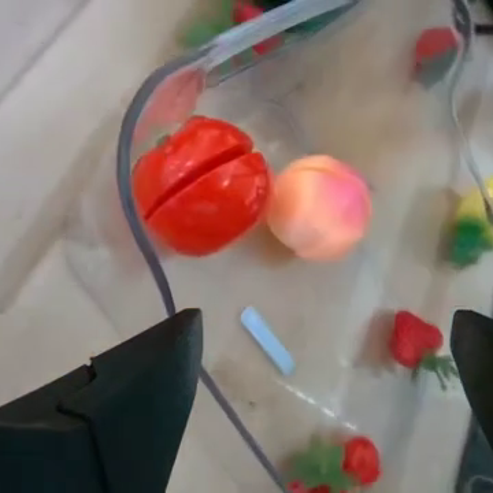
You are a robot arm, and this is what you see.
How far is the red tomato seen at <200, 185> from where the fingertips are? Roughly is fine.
7cm
